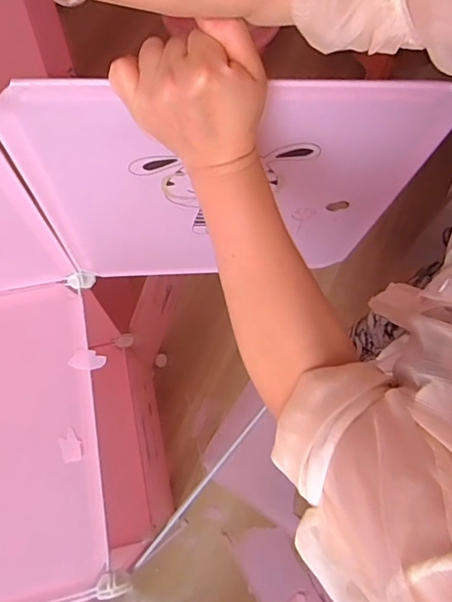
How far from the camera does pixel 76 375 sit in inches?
22.89

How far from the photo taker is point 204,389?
131.5 cm

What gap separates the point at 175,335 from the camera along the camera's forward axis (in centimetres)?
131.7

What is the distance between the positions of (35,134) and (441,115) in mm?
306

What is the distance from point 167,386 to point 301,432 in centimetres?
104.2

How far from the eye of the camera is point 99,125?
1.100ft

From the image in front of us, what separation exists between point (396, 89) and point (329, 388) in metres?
0.215

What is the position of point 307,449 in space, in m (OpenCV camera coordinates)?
(0.048, 0.086, 0.276)

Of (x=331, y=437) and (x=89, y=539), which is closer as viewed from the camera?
(x=331, y=437)

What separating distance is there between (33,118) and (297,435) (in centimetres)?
27.3

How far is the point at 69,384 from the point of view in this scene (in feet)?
1.901

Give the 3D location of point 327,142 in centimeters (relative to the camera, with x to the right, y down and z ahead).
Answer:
(8.4, -13.1, 37.6)

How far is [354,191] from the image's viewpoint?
1.514 feet

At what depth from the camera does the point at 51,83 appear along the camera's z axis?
0.292m

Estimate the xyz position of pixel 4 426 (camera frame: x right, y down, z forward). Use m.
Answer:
(-0.258, 0.146, 0.567)

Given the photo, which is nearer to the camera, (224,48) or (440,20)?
(440,20)

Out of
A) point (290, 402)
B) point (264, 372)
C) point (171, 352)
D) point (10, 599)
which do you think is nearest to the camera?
point (290, 402)

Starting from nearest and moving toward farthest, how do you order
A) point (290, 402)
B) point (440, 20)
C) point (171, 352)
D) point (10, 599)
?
1. point (440, 20)
2. point (290, 402)
3. point (10, 599)
4. point (171, 352)

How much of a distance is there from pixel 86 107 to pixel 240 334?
18.6 centimetres

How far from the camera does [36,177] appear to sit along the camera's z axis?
39.6 centimetres

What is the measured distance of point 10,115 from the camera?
1.039ft

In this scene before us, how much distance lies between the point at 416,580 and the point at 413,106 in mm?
306

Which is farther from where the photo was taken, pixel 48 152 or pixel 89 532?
pixel 89 532
